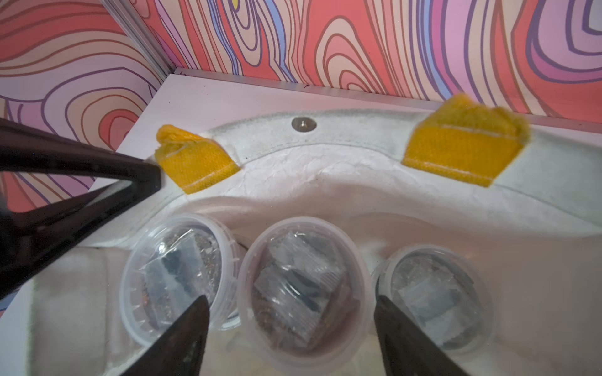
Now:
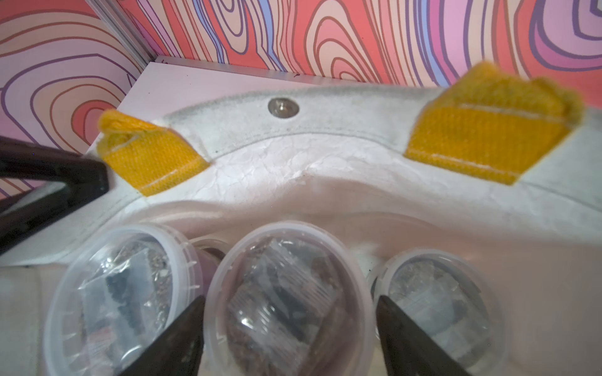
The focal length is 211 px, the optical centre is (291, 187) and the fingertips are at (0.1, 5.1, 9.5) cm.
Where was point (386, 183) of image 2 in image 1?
[388, 186]
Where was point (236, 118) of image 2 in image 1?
[265, 132]
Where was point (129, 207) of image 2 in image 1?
[173, 203]
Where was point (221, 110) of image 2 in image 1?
[254, 125]
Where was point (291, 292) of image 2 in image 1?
[305, 273]
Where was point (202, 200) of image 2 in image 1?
[231, 198]
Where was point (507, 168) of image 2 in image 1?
[483, 174]
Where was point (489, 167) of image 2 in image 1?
[469, 173]
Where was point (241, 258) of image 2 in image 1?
[264, 247]
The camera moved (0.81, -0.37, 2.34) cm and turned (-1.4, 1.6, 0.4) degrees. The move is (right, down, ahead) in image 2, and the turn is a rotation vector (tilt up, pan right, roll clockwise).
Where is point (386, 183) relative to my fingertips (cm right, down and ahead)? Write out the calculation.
Same point in image 1: (388, 186)
Lens distortion: small
Corrected for the turn = (388, 186) rotated by (1.4, -1.6, -0.4) degrees = (381, 180)
Disparity in x = 381 − 386 = -5 px, too small to triangulate
Depth by eye ≈ 12.1 cm
Right of the camera = (x − centre x) × depth / focal length = (386 − 291) × 12.1 / 211 = 5.4 cm
Down from the camera = (y − centre y) × depth / focal length = (183 − 187) × 12.1 / 211 = -0.2 cm
From the fingertips = (right, down, depth) − fingertips = (5.4, -0.2, 12.1) − (0.1, 5.1, 9.5) = (5.3, -5.3, 2.6) cm
Is that point where the fingertips would close? no
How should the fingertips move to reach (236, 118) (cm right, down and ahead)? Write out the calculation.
Same point in image 1: (265, 132)
Lens distortion: small
Corrected for the turn = (265, 132) rotated by (1.4, -1.6, -0.4) degrees = (258, 126)
Disparity in x = 258 − 236 = 22 px
Pixels from centre = 258 − 291 = -33 px
Depth = (focal length × move right − pixels from centre × move ahead) / disparity = (211 × 0.81 − (-33) × 2.34) / 22 = (170.91 − (-77.22)) / 22 = 248.13 / 22 = 11.3 cm
Right of the camera ≈ -2.9 cm
Down from the camera ≈ -3.5 cm
From the fingertips = (right, down, depth) − fingertips = (-2.9, -3.5, 11.3) − (0.1, 5.1, 9.5) = (-3.0, -8.6, 1.8) cm
Is that point where the fingertips would close? no
